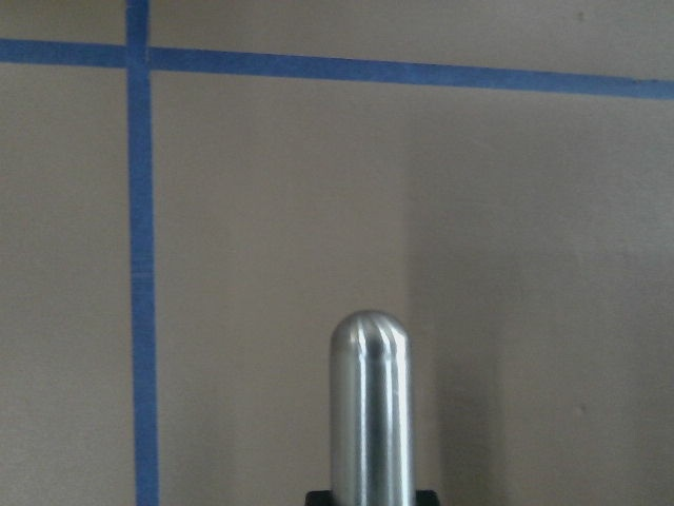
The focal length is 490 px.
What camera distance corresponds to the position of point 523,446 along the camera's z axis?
0.781ft

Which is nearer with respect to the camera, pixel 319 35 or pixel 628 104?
pixel 319 35

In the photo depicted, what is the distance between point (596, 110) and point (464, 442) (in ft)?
0.56

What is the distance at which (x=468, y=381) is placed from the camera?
233mm

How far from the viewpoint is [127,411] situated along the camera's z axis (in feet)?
0.69

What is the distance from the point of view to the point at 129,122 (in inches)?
8.17

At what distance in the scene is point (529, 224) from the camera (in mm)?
234

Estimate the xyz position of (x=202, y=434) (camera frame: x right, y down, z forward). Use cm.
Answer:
(-5.9, 7.9, 21.6)

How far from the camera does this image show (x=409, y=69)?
224mm

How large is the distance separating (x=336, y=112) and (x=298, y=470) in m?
0.16

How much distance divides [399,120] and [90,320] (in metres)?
0.16

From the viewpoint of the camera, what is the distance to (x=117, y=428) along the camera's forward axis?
0.21m

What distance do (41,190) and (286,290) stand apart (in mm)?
110

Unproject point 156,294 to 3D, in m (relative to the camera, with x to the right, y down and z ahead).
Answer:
(-0.078, 0.017, 0.211)

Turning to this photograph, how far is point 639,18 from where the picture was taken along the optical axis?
9.40 inches

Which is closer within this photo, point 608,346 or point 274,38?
point 274,38

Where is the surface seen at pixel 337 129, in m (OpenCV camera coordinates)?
(0.000, -0.057, 0.220)

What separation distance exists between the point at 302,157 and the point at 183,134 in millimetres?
52

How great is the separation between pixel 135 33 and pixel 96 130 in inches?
1.74

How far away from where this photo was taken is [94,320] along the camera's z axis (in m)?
0.21

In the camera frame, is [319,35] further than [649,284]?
No
